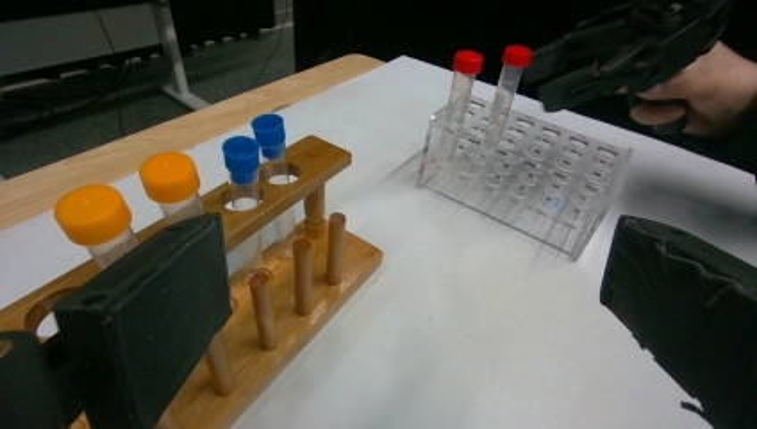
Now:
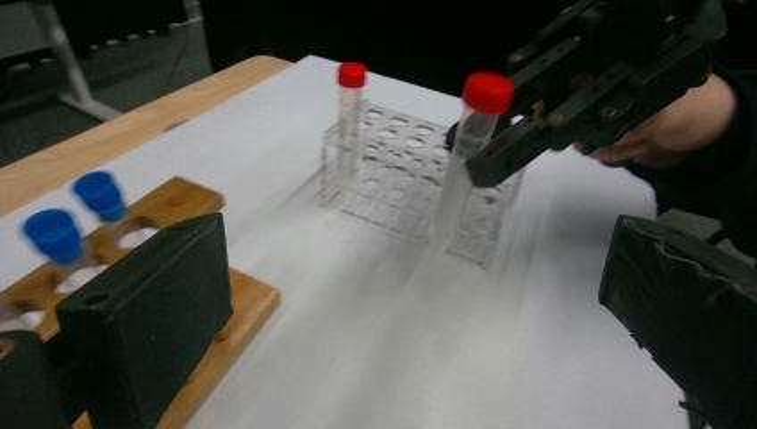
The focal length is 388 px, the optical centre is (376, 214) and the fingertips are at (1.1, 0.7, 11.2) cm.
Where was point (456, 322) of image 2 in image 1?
[546, 304]
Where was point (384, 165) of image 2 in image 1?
[484, 151]
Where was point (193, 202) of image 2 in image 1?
[327, 157]
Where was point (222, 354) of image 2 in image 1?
[333, 296]
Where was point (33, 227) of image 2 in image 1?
[228, 147]
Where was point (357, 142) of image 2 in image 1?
[461, 127]
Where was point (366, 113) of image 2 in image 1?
[469, 103]
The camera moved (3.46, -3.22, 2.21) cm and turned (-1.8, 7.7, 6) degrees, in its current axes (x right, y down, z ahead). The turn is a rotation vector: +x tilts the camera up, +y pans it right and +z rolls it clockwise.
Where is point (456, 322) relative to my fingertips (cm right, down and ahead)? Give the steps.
Same point in image 1: (546, 304)
Lens distortion: small
With the camera's turn undone = (546, 304) rotated by (1.8, -7.7, -6) degrees = (493, 273)
Disparity in y = 273 - 322 = -49 px
Pixels from centre = 273 - 214 = 59 px
Depth = (focal length * move down - pixels from centre * move ahead) / disparity = (388 * (-3.22) - 59 * 2.21) / (-49) = (-1249.36 - 130.39) / (-49) = -1379.75 / (-49) = 28.2 cm
Right of the camera = (x - centre x) * depth / focal length = (456 - 376) * 28.2 / 388 = 5.8 cm
Down from the camera = (y - centre y) * depth / focal length = (322 - 214) * 28.2 / 388 = 7.8 cm
From the fingertips = (right, down, depth) - fingertips = (5.8, 7.8, 28.2) - (1.1, 0.7, 11.2) = (4.7, 7.1, 17.0) cm
If I closed now, would that point be between the fingertips? no
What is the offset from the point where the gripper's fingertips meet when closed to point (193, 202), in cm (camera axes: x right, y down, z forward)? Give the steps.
Same point in image 1: (327, 157)
Lens distortion: small
With the camera's turn undone = (327, 157) rotated by (1.8, -7.7, -6) degrees = (266, 151)
Disparity in x = 266 - 193 = 73 px
Pixels from centre = 266 - 376 = -110 px
Depth = (focal length * move right - pixels from centre * move ahead) / disparity = (388 * 3.46 - (-110) * 2.21) / 73 = (1342.48 - (-243.1)) / 73 = 1585.58 / 73 = 21.7 cm
Right of the camera = (x - centre x) * depth / focal length = (193 - 376) * 21.7 / 388 = -10.2 cm
Down from the camera = (y - centre y) * depth / focal length = (202 - 214) * 21.7 / 388 = -0.7 cm
From the fingertips = (right, down, depth) - fingertips = (-10.2, -0.7, 21.7) - (1.1, 0.7, 11.2) = (-11.3, -1.4, 10.5) cm
If I closed now, would that point be between the fingertips? no
